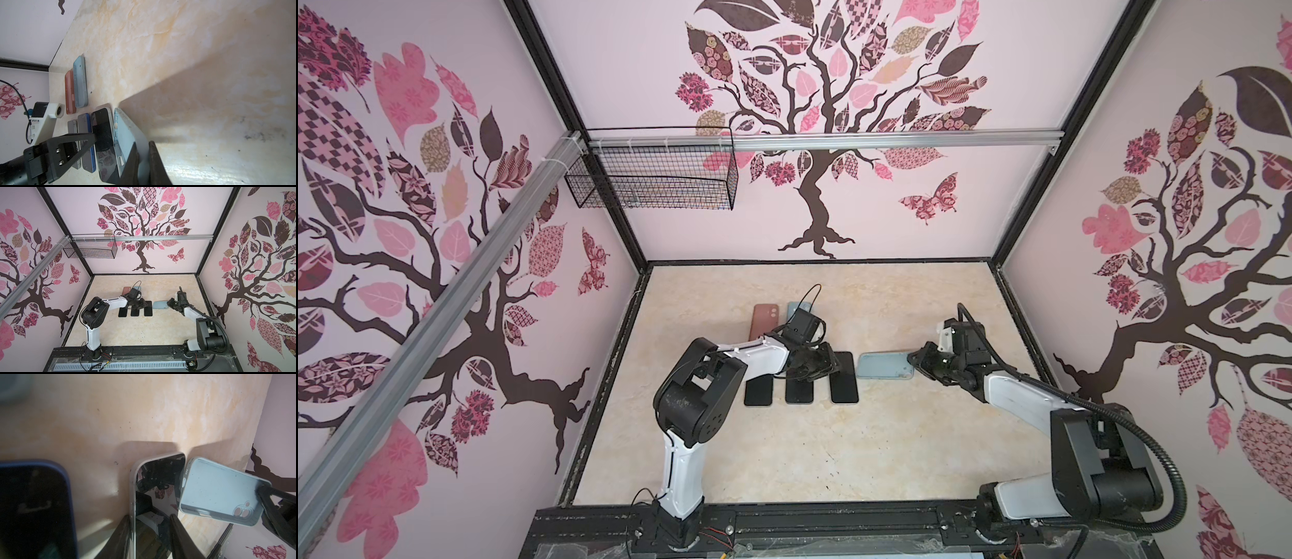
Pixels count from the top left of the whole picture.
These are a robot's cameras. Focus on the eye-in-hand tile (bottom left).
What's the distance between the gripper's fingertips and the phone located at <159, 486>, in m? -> 0.03
